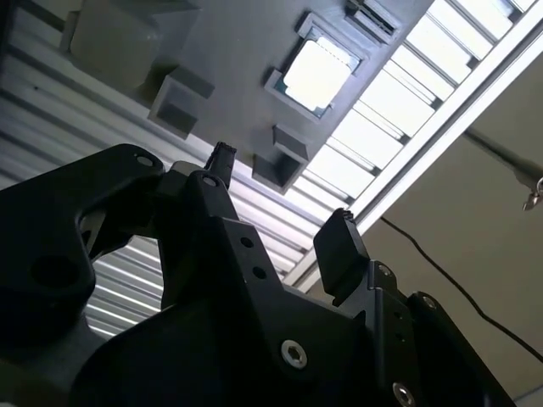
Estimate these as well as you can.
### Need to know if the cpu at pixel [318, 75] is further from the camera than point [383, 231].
no

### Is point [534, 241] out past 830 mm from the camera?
yes

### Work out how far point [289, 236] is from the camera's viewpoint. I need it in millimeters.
Looks like 368 mm.

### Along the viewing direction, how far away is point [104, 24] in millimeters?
Approximately 130 mm.

